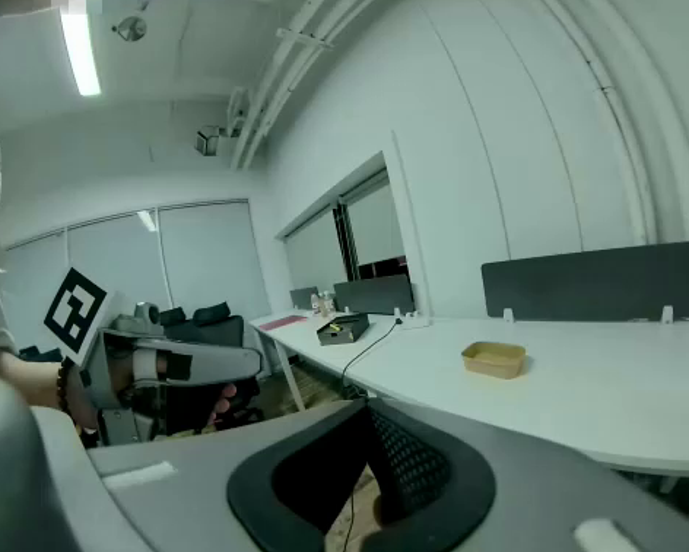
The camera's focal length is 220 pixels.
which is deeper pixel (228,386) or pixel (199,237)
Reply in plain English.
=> Pixel (199,237) is the farther one.
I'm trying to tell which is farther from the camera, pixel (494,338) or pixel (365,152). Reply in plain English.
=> Pixel (365,152), by depth.
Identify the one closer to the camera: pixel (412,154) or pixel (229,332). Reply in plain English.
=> Pixel (412,154), it seems.
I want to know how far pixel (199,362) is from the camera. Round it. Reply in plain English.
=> Somewhere near 0.15 m.
